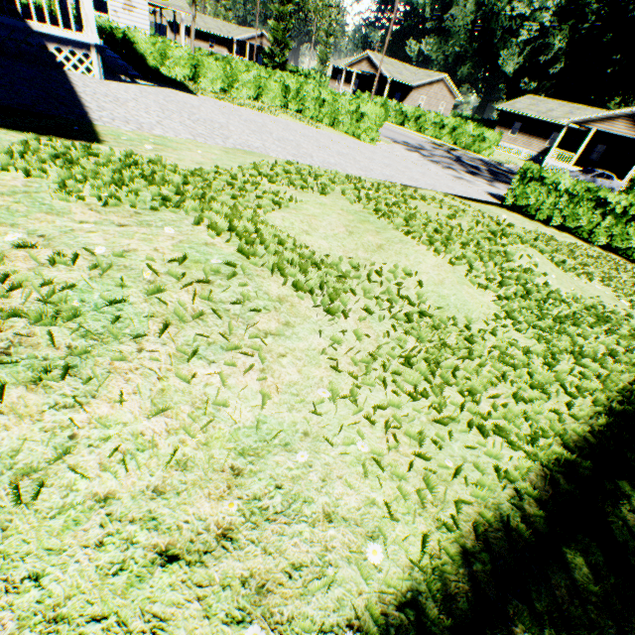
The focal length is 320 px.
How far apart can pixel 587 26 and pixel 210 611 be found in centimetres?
6591

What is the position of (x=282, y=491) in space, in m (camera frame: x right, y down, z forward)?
(-0.19, 0.92, 1.68)

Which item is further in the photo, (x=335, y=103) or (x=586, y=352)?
(x=335, y=103)

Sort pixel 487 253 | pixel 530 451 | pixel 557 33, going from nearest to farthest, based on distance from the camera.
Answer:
pixel 530 451
pixel 487 253
pixel 557 33

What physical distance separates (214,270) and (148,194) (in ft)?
5.08

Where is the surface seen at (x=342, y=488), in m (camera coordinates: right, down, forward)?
(0.14, 0.95, 1.76)

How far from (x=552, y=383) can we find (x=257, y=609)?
9.80 ft

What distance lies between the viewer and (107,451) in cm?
158

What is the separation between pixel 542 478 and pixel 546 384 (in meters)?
1.16

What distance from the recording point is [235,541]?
4.81 ft

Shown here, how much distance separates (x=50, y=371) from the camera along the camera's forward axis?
1.63m

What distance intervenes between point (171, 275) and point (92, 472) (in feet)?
4.08

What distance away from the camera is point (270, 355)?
7.30ft

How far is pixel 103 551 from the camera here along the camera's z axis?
1331 millimetres

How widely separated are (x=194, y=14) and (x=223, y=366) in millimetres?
51315

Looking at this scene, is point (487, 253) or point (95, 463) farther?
point (487, 253)

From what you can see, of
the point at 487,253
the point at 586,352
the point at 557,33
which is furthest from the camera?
the point at 557,33

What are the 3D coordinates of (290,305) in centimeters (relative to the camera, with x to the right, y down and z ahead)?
(-22, -10, 252)

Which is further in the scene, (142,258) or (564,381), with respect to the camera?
(564,381)

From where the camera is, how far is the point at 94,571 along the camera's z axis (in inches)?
50.3

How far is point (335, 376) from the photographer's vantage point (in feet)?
7.80

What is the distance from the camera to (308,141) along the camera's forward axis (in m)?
11.9

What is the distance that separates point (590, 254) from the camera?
10.8 meters
